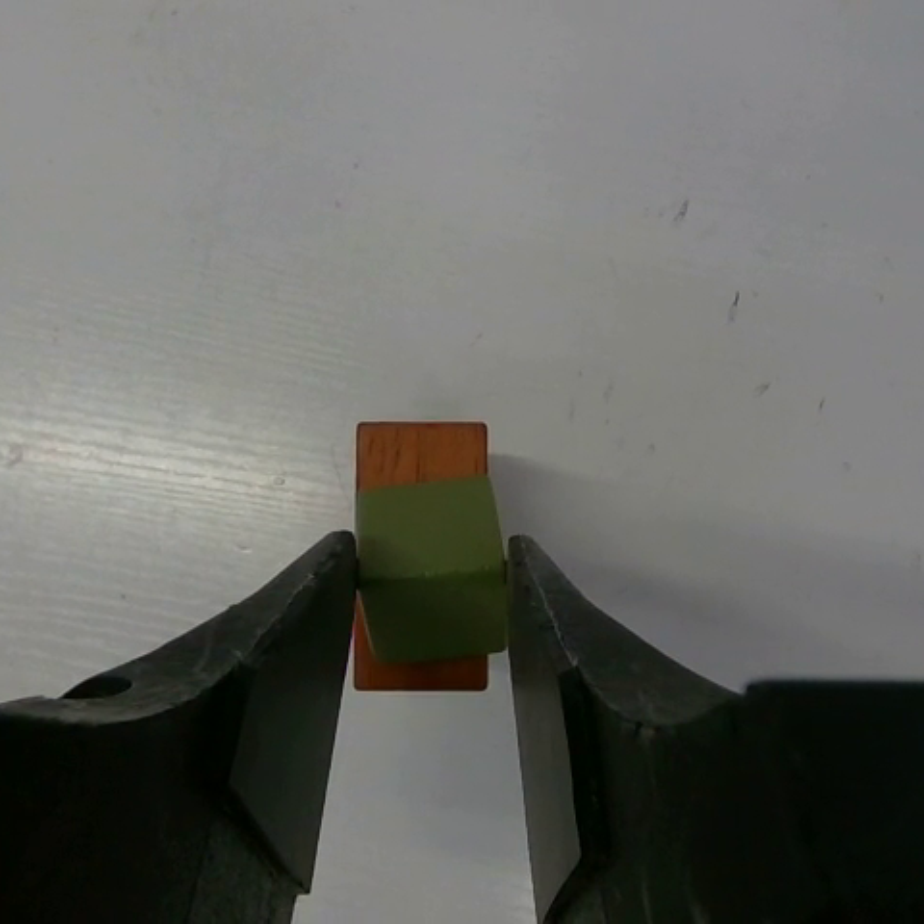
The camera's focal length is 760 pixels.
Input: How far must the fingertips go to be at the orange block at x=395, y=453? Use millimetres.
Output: 29 millimeters
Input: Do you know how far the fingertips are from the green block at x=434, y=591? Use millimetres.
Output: 8 millimeters
